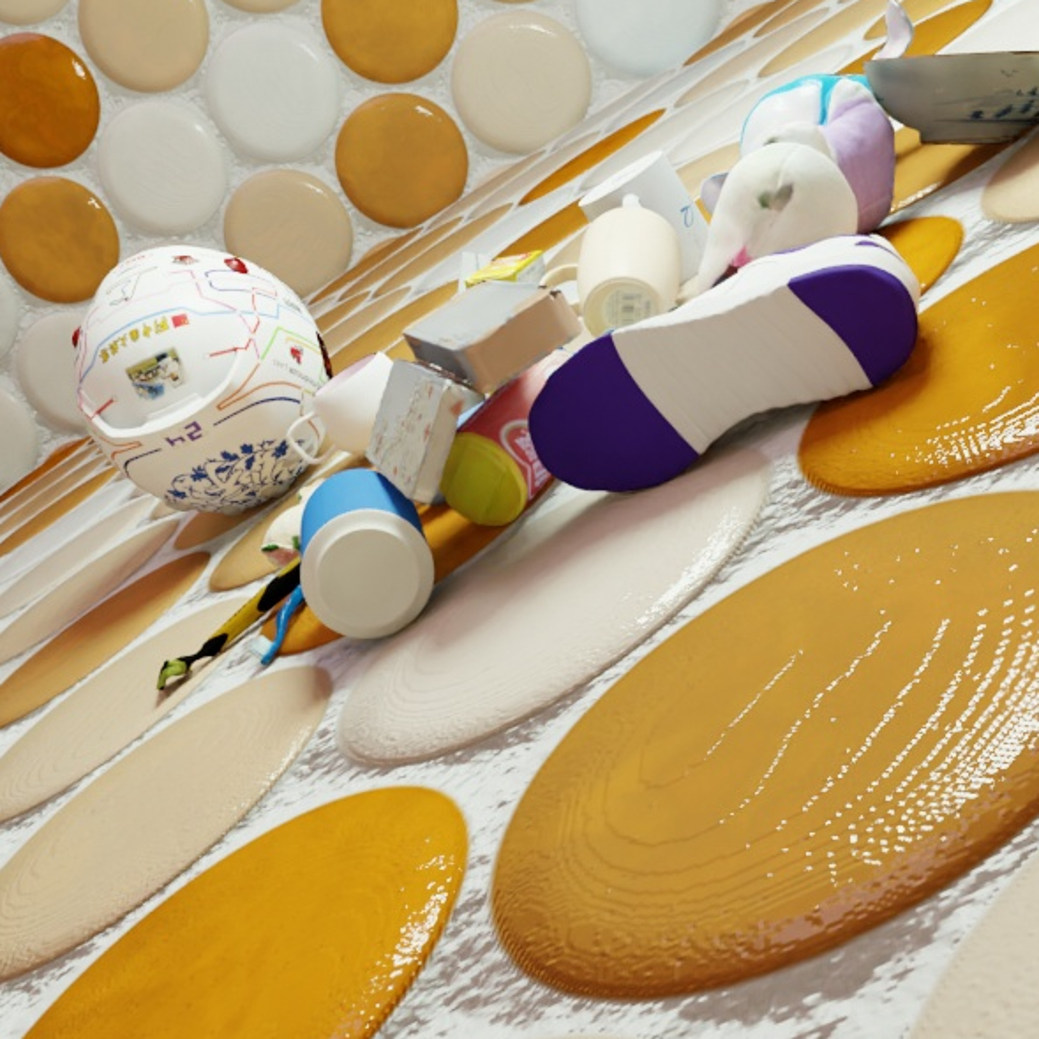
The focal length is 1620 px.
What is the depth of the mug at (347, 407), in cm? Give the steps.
Opposite edges: (385, 354), (309, 462)
Physical size ≈ 12.0 cm
Apparent size = √((385 - 309)² + (462 - 354)²) = 132 px
Depth = focal length × physical size / apparent size = 1620 × 12.0 / 132 = 147.3 cm
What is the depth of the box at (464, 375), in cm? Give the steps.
Opposite edges: (536, 284), (379, 472)
Physical size ≈ 15.3 cm
Apparent size = √((536 - 379)² + (472 - 284)²) = 245 px
Depth = focal length × physical size / apparent size = 1620 × 15.3 / 245 = 101.2 cm
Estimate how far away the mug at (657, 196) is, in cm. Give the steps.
Opposite edges: (614, 173), (688, 279)
Physical size ≈ 10.8 cm
Apparent size = √((688 - 614)² + (279 - 173)²) = 129 px
Depth = focal length × physical size / apparent size = 1620 × 10.8 / 129 = 135.6 cm
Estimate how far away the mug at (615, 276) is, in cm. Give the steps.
Opposite edges: (568, 300), (675, 229)
Physical size ≈ 9.9 cm
Apparent size = √((675 - 568)² + (300 - 229)²) = 128 px
Depth = focal length × physical size / apparent size = 1620 × 9.9 / 128 = 125.3 cm
